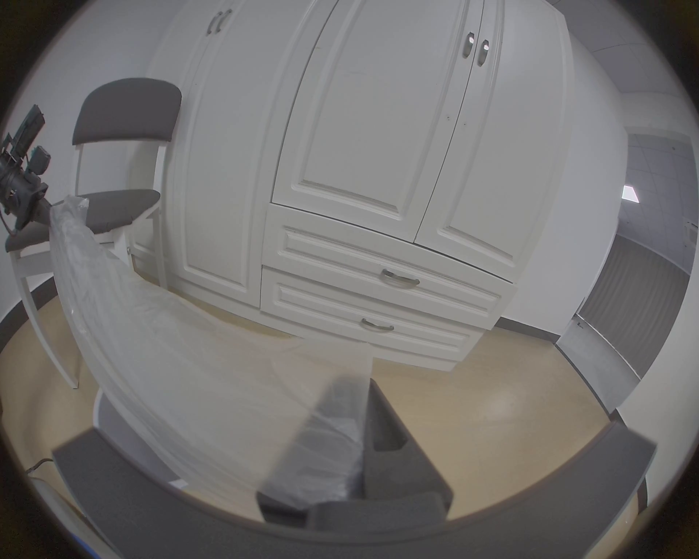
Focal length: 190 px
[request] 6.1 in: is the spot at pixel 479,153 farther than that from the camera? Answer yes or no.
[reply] yes
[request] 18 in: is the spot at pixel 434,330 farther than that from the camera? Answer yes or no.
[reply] yes
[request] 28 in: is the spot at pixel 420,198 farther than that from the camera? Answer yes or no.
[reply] no
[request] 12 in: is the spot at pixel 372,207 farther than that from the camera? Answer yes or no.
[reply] yes
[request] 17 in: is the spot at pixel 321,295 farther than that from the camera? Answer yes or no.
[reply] yes
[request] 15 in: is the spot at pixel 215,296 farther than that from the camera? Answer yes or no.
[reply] yes
